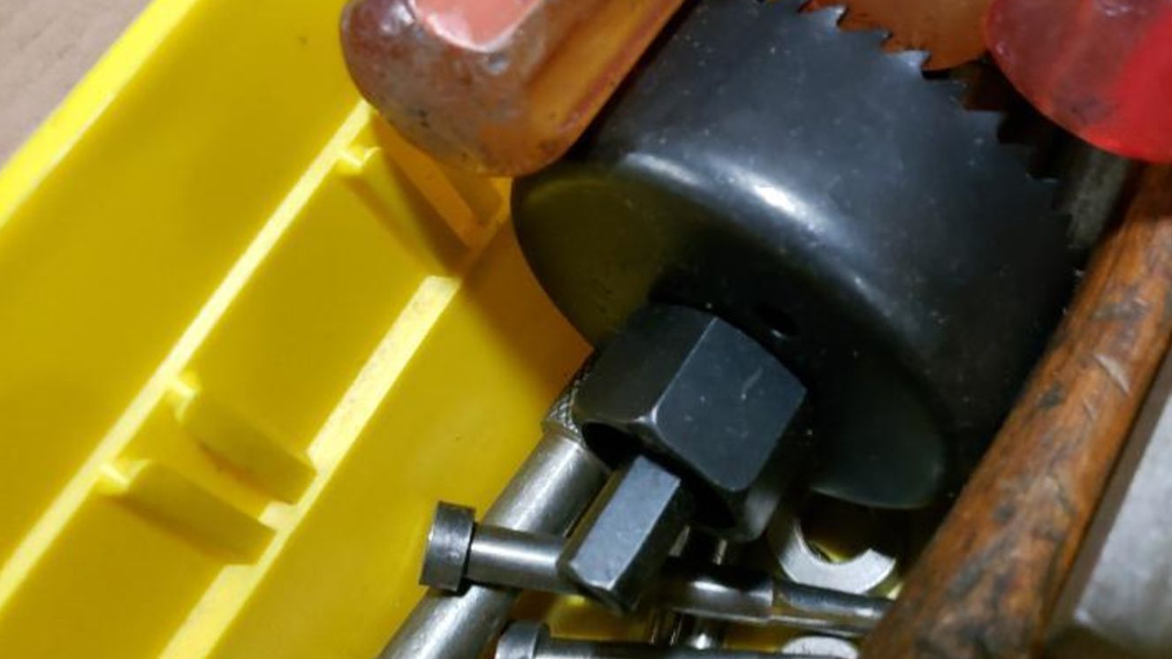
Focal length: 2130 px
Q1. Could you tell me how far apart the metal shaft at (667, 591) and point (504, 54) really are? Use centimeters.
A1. I'd say 8.8 centimeters.

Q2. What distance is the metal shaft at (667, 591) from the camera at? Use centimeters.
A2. 30.0 centimeters, roughly.

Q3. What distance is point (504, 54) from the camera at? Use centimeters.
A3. It's 25.7 centimeters away.

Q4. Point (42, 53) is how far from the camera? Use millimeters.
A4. 343 millimeters from the camera.

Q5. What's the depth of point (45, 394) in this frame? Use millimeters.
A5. I'd estimate 254 millimeters.

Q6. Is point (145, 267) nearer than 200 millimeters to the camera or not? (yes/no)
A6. No

